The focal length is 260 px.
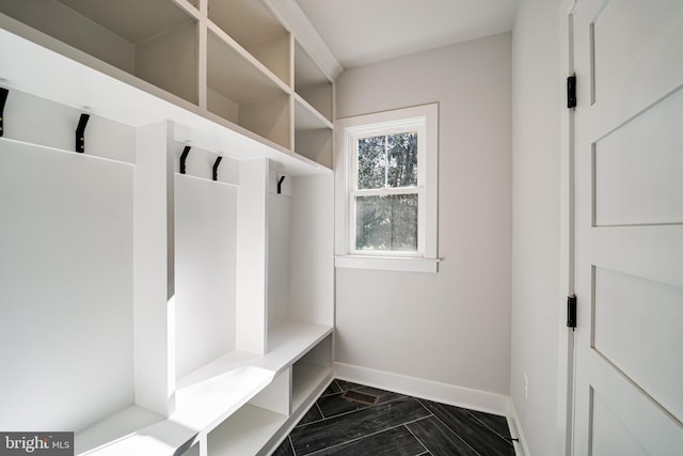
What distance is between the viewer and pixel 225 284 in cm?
182

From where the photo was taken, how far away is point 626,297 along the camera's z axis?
0.67m

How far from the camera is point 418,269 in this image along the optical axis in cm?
210

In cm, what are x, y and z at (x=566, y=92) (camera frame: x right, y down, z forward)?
(82, -49, 95)

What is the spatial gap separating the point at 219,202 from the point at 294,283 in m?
1.08

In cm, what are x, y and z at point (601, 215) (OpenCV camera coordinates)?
(78, -4, 78)

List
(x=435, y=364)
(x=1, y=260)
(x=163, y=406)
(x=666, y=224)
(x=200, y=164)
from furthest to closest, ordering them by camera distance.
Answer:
(x=435, y=364) > (x=200, y=164) > (x=163, y=406) > (x=1, y=260) > (x=666, y=224)

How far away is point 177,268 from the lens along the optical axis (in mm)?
1525

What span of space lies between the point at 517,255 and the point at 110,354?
7.70 ft

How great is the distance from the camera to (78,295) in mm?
1109

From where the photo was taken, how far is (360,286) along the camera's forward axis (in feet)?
7.52

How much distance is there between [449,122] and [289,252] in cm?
178

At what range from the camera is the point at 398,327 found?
218 cm

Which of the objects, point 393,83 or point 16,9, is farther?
point 393,83

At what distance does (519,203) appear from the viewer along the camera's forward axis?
169cm

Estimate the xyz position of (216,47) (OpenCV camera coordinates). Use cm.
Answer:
(-62, -89, 129)

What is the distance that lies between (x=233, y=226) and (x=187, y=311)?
61 centimetres

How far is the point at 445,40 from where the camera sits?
1.99 metres

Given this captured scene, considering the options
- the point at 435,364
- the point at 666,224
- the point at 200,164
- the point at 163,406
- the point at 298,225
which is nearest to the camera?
the point at 666,224

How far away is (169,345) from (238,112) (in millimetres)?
1544

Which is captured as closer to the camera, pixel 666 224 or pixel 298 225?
pixel 666 224

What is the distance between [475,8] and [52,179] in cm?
246

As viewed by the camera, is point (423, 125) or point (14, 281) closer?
point (14, 281)
